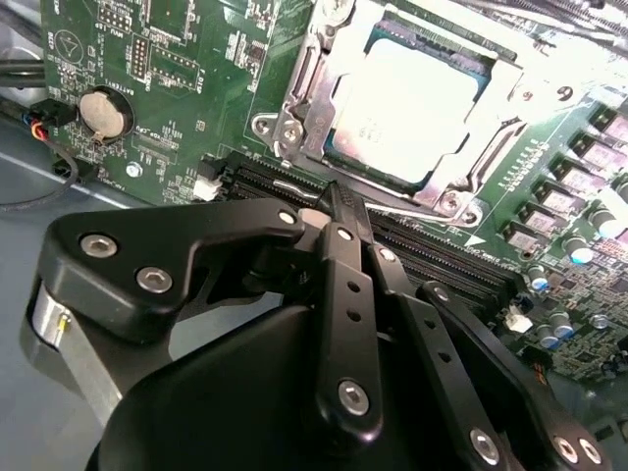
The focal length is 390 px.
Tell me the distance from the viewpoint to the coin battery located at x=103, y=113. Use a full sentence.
The depth of the coin battery located at x=103, y=113 is 0.165 m.
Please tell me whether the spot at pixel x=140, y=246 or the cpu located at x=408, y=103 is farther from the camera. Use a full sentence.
Comparing the cpu located at x=408, y=103 and the spot at pixel x=140, y=246, the more distant object is the cpu located at x=408, y=103.
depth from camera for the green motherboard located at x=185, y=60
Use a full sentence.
The green motherboard located at x=185, y=60 lies at roughly 0.152 m from the camera.
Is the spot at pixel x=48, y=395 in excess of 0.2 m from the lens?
no
